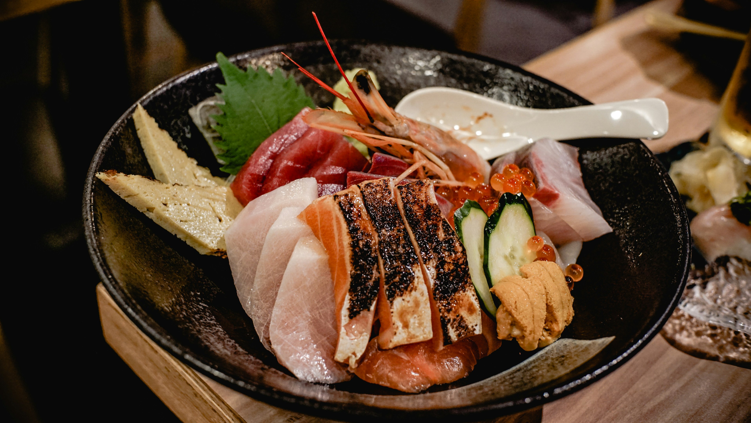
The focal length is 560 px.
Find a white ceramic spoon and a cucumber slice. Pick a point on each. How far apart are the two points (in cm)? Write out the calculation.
White ceramic spoon: pixel (528, 122), depth ≈ 30.6 cm
Cucumber slice: pixel (474, 248), depth ≈ 22.2 cm
Difference across the image ≈ 7.8 cm
Depth difference = 30.6 - 22.2 = 8.4 cm
Distance = √(difference across the image² + depth difference²) = √(7.8² + 8.4²) = 11.5 cm
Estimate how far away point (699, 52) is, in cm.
43.4
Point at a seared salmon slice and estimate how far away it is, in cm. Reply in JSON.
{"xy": [348, 266], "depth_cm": 19.7}
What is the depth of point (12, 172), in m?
0.367
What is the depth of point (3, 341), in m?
0.276
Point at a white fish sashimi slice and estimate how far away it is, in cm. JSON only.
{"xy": [306, 316], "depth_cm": 20.5}
